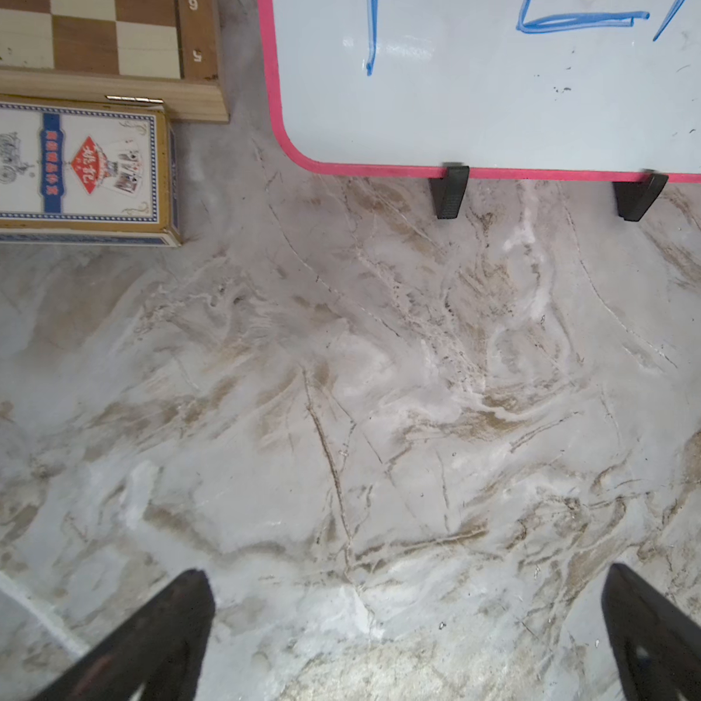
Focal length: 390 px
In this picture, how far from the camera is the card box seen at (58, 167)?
Roughly 181 mm

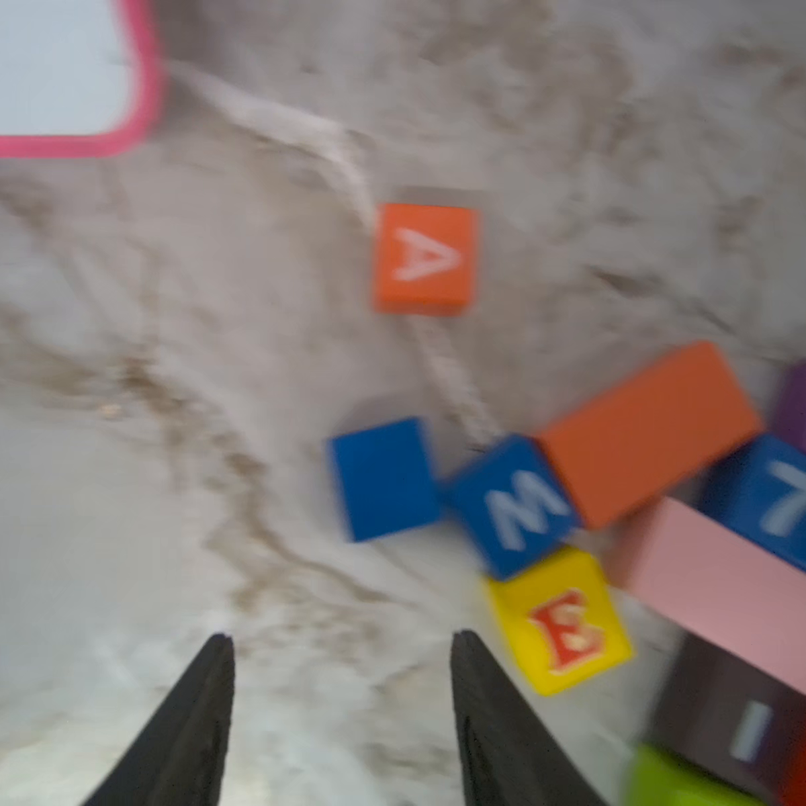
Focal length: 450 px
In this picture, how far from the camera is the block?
Roughly 138 mm

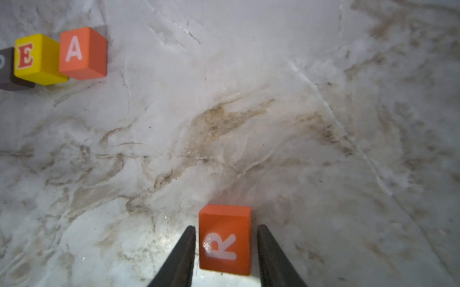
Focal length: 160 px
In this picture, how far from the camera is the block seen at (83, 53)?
Roughly 120 mm

